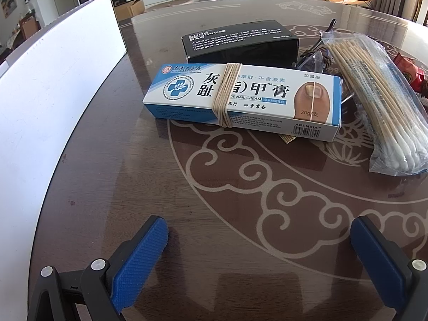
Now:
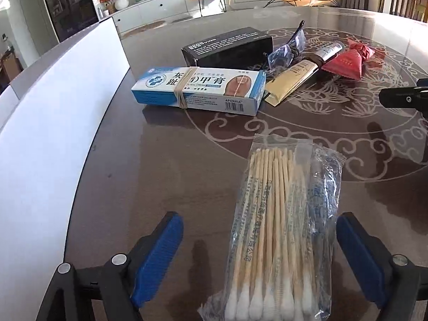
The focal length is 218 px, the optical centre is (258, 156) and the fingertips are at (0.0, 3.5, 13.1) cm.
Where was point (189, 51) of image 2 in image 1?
[187, 42]
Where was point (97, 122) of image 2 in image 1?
[73, 122]
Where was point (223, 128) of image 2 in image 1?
[209, 167]
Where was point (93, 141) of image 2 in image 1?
[64, 148]
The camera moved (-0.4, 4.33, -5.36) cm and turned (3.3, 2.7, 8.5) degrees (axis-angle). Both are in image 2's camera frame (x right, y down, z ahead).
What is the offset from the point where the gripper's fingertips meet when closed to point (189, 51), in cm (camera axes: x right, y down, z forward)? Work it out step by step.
Same point in image 1: (187, 42)
Lens distortion: large, but it mostly cancels out here
With the camera's turn undone = (187, 42) rotated by (-3.3, -2.7, -8.5) degrees = (162, 68)
Shift in x = 162 - 189 = -27 px
Pixels from centre = 162 - 258 = -96 px
Depth = (focal length · move right - pixels from centre · move ahead) / shift = (218 · (-0.4) - (-96) · (-5.36)) / (-27) = (-87.2 - 514.56) / (-27) = -601.76 / (-27) = 22.3 cm
Right of the camera ≈ -7.9 cm
Down from the camera ≈ -12.2 cm
From the fingertips = (right, down, depth) - fingertips = (-7.9, -12.2, 22.3) - (0.0, 3.5, 13.1) = (-7.9, -15.7, 9.2) cm
Would the fingertips close on that exact spot? no
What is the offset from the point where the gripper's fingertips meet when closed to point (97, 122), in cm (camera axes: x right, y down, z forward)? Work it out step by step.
Same point in image 1: (73, 122)
Lens distortion: too large to triangulate
Estimated depth ≈ 20.3 cm
Right of the camera ≈ -18.9 cm
Down from the camera ≈ -4.0 cm
From the fingertips = (right, down, depth) - fingertips = (-18.9, -4.0, 20.3) - (0.0, 3.5, 13.1) = (-18.9, -7.5, 7.2) cm
Would the fingertips close on that exact spot? no
